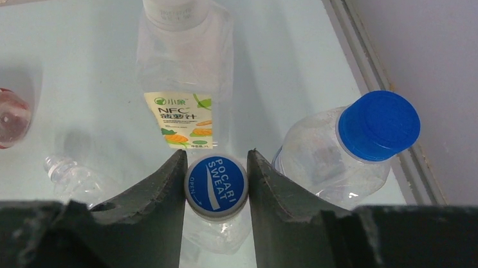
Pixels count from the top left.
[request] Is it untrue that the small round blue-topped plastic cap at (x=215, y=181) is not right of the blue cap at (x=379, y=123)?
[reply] no
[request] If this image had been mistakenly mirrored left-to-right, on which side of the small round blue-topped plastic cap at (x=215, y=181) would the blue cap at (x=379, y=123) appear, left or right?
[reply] left
